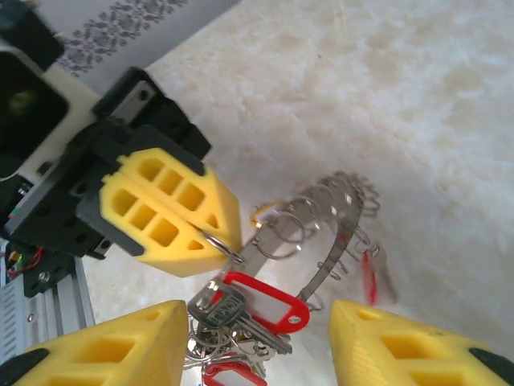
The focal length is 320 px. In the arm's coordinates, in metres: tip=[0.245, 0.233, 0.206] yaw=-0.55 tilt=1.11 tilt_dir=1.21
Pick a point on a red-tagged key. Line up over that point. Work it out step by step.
Red-tagged key: pixel (277, 310)
Spot straight below the gripper: (345, 379)
Offset right in the picture ≈ -0.008 m
Offset up in the picture ≈ 0.014 m
Picture right, in the arm's axes = (cos(yaw), sin(yaw)) = (cos(-0.55), sin(-0.55)) = (0.853, -0.523)
Picture up, in the arm's axes = (-sin(yaw), cos(yaw)) = (0.523, 0.853)
Move = offset right × picture right + offset up × picture up = -0.008 × (0.853, -0.523) + 0.014 × (0.523, 0.853) = (0.000, 0.016) m
Goal = tip + move = (0.245, 0.233) + (0.000, 0.016) = (0.245, 0.249) m
Length of the move = √(0.000² + 0.016²) = 0.016 m
Lined up already (within 0.02 m)? 0.016 < 0.02, so yes
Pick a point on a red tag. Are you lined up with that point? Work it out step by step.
Red tag: pixel (368, 271)
Spot straight below the gripper: (345, 379)
Offset right in the picture ≈ 0.034 m
Offset up in the picture ≈ 0.083 m
Picture right, in the arm's axes = (cos(yaw), sin(yaw)) = (cos(-0.55), sin(-0.55)) = (0.853, -0.523)
Picture up, in the arm's axes = (-sin(yaw), cos(yaw)) = (0.523, 0.853)
Move = offset right × picture right + offset up × picture up = 0.034 × (0.853, -0.523) + 0.083 × (0.523, 0.853) = (0.072, 0.053) m
Goal = tip + move = (0.245, 0.233) + (0.072, 0.053) = (0.317, 0.286) m
Length of the move = √(0.072² + 0.053²) = 0.089 m
Lined up (within 0.02 m)? 0.089 ≥ 0.02, so no
